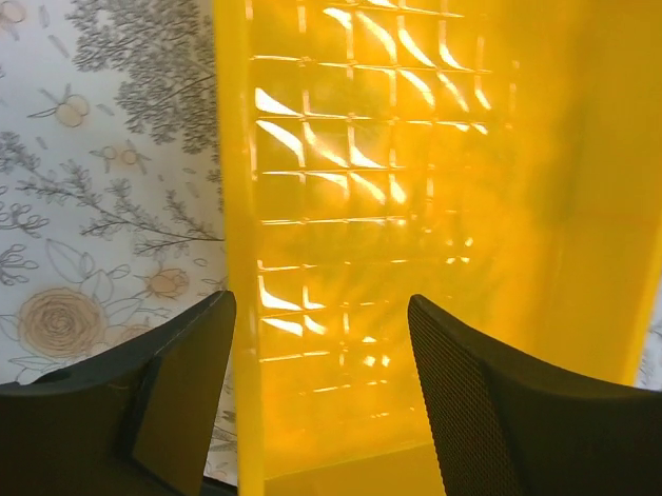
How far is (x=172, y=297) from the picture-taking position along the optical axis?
22.1 centimetres

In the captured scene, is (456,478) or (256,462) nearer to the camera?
(456,478)

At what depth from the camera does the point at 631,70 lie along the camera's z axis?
24.2 centimetres

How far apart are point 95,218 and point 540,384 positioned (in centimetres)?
20.3

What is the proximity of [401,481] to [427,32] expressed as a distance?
10.99 inches

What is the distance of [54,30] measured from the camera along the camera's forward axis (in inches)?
6.93

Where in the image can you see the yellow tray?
[240, 313]

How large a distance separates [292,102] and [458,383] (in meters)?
0.166

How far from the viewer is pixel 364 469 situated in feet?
0.916

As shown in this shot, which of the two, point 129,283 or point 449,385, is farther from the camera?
point 129,283

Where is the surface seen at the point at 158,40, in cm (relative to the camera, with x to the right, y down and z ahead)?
(-8.0, -9.6, 18.9)

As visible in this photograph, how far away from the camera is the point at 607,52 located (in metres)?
0.253

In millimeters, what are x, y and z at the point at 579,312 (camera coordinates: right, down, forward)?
(168, 44, 281)

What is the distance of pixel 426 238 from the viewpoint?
0.257 m

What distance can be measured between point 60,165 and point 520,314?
0.296 meters

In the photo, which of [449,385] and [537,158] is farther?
[537,158]

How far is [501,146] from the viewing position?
0.842 ft

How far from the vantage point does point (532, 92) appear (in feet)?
0.831
